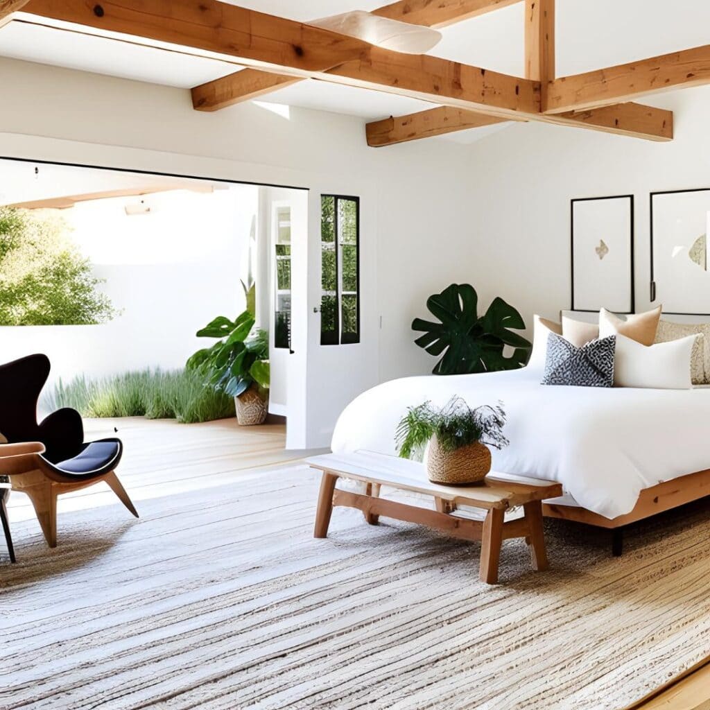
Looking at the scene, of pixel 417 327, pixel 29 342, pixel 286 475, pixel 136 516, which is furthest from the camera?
pixel 29 342

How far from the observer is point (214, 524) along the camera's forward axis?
4727 mm

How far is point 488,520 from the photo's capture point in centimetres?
378

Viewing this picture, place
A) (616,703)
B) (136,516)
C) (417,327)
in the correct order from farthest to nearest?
1. (417,327)
2. (136,516)
3. (616,703)

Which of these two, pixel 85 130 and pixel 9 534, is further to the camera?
pixel 85 130

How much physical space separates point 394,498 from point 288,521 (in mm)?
806

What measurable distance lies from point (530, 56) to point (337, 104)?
6.16ft

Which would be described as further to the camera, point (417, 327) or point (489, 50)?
point (417, 327)

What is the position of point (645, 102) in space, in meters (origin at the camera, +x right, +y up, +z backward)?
(2.21, 1.92, -6.75)

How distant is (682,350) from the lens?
16.6 feet

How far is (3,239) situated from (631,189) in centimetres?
593

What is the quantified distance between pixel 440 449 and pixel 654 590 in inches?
41.6

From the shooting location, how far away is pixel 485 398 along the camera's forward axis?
15.1 ft

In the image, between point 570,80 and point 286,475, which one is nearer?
point 570,80

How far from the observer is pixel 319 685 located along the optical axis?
281 centimetres

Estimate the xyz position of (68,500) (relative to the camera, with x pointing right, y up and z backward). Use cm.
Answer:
(-175, -89, -541)

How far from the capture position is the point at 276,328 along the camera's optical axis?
7.79m

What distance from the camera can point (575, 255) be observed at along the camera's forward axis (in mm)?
7293

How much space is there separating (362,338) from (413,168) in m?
1.53

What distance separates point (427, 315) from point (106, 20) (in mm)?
4615

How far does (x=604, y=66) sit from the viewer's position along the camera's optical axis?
6.41 m

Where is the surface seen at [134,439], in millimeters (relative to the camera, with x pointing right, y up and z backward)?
(-1867, -712, -7492)

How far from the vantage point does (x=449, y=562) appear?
4078 millimetres
